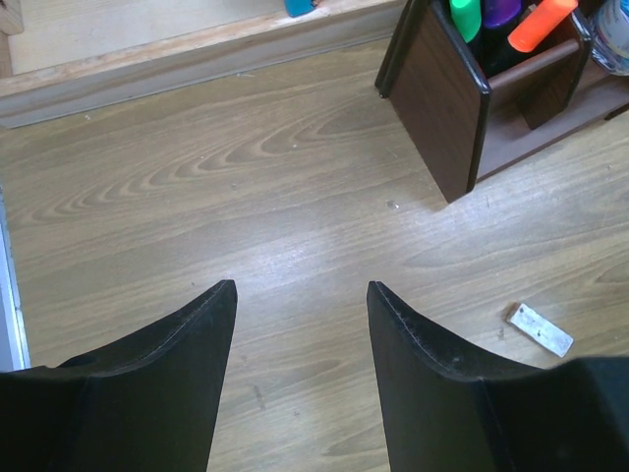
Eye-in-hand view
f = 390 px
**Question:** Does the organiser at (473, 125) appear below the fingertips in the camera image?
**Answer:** No.

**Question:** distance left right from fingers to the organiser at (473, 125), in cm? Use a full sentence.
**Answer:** Lining my fingers up with the organiser at (473, 125) takes a sideways move of 11.2 centimeters to the right.

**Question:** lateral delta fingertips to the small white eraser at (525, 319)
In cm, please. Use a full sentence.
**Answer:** To line the gripper up with the small white eraser at (525, 319), it needs to move 19.0 centimeters to the right.

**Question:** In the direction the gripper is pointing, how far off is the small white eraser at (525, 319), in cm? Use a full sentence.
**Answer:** The approach-axis offset between the TCP and the small white eraser at (525, 319) is 8.2 centimeters.

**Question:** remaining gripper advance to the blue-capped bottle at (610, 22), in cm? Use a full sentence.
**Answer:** Only counting the approach direction, the blue-capped bottle at (610, 22) is forward of the fingertip plane by 20.1 centimeters.

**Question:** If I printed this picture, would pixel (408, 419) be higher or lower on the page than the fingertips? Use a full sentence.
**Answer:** In the picture, pixel (408, 419) appears lower than the fingertips.

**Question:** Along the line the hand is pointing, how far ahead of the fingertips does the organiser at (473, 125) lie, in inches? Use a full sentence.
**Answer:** Only counting the approach direction, the organiser at (473, 125) is forward of the fingertip plane by 5.7 inches.

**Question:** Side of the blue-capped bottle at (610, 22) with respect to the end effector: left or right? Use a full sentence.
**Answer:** Measured against the claw, the blue-capped bottle at (610, 22) lies right.

